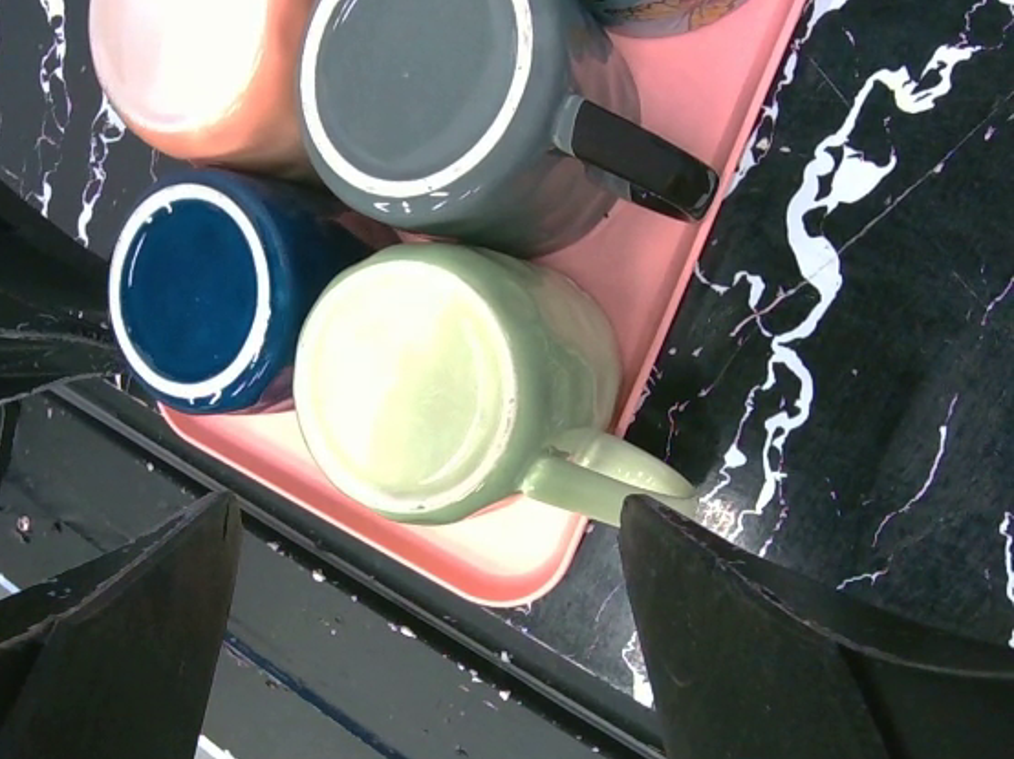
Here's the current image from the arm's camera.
### Measuring each object's horizontal distance from the right edge of the image, which is closer, the dark blue mug seen at (x=222, y=260) or the light green mug seen at (x=458, y=370)?
A) the light green mug B) the dark blue mug
A

### If this photo were rotated 180 degrees, would the pink tray seen at (x=707, y=77) end up left of centre?
A) yes B) no
A

### Which side of the dark blue mug seen at (x=222, y=260), left or right from the camera's view, can a gripper come in from sideways with no risk of bumping the grey mug seen at (x=471, y=103)?
A) left B) right
A

